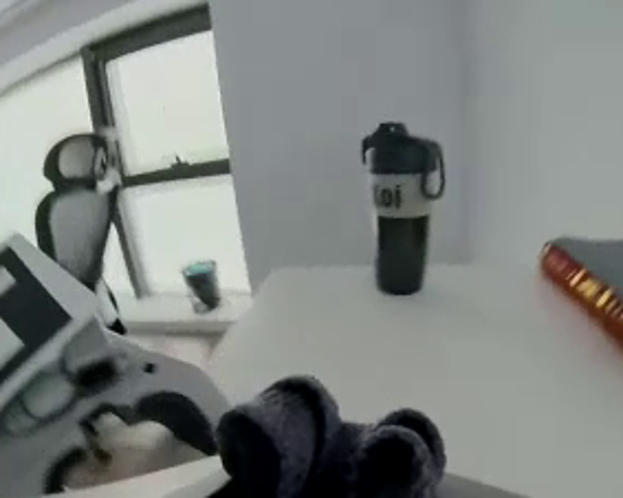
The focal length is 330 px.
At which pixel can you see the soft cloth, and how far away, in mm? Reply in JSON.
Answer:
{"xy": [322, 490], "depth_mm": 73}

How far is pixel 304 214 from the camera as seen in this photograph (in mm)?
1563

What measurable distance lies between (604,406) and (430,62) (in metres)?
1.418

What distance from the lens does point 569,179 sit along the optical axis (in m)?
0.623

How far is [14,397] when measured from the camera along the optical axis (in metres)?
0.114

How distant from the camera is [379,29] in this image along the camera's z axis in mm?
1278

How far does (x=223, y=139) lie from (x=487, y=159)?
4.396 ft

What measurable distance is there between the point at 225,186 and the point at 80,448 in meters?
1.855

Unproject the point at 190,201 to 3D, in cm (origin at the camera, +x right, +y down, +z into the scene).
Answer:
(-73.0, -29.7, 196.3)

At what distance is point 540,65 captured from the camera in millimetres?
682

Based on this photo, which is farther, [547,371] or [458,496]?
[547,371]

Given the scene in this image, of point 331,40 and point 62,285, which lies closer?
point 62,285

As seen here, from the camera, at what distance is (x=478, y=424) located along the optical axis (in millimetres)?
222

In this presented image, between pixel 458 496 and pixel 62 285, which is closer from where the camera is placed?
pixel 458 496

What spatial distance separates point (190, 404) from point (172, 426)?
0.060m

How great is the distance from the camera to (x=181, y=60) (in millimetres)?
1716

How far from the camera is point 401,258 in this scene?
1.408ft

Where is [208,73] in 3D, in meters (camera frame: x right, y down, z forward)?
(-0.557, -0.969, 1.715)
